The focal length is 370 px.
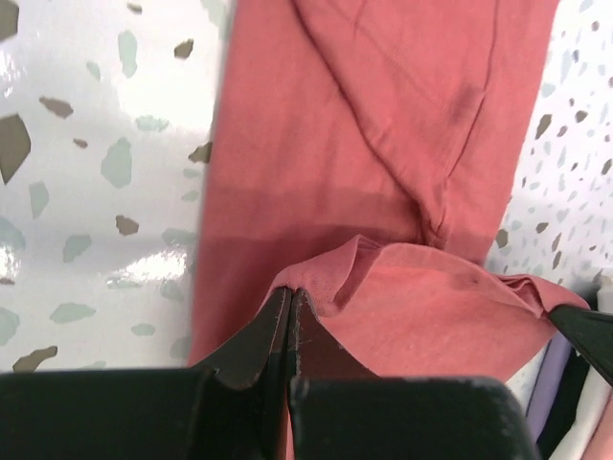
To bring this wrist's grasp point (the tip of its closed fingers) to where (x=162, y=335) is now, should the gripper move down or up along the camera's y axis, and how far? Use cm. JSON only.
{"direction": "down", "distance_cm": 3.0}

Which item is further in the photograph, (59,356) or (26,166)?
(59,356)

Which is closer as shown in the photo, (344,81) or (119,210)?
(119,210)

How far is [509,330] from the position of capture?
26.1 cm

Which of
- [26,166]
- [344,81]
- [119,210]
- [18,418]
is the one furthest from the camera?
[344,81]

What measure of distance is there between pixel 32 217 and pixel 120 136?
1.95 inches

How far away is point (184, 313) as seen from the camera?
20.1cm

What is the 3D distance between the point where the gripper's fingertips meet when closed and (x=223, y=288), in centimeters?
6.8

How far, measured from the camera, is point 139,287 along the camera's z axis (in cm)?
18.5

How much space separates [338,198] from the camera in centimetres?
22.3

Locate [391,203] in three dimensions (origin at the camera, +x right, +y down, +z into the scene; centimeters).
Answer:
(5.1, -1.9, 24.1)

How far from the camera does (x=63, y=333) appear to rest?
17.3cm

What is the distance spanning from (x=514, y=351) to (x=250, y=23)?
0.887 feet

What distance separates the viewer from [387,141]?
0.23m

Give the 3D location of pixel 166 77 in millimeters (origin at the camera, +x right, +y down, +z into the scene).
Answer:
(-66, -70, 166)

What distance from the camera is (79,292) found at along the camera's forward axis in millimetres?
172

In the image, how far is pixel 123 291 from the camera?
0.18 metres

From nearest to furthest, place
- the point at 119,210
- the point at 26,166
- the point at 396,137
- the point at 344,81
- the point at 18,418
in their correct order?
the point at 18,418, the point at 26,166, the point at 119,210, the point at 344,81, the point at 396,137

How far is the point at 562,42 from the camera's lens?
300mm

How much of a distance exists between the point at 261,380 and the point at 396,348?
18.8 cm

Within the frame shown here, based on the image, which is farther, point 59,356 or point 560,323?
point 560,323

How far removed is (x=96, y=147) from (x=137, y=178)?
2.1cm

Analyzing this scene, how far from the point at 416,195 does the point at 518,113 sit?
9.9 centimetres

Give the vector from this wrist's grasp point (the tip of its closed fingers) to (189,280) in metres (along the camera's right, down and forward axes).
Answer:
(-0.057, 0.001, 0.049)

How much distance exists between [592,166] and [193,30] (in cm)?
40.1

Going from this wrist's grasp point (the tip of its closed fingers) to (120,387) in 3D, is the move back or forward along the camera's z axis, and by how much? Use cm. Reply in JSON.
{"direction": "back", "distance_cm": 11.6}

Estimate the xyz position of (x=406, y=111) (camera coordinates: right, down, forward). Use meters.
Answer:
(0.058, -0.075, 0.229)
